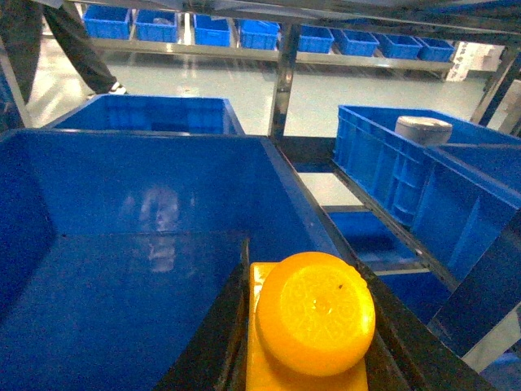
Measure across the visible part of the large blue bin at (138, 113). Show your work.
True size ≈ 32.8 cm
Edge pixels: (71, 111), (236, 116)
Size in pixels = √((236 − 71)² + (116 − 111)²) = 165 px
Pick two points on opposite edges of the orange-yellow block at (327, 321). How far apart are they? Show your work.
True size ≈ 2.8 cm
Edge pixels: (249, 321), (374, 321)
Size in pixels = 374 − 249 = 125 px
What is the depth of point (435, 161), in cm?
54.6
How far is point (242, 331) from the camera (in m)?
0.076
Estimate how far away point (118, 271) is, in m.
0.461
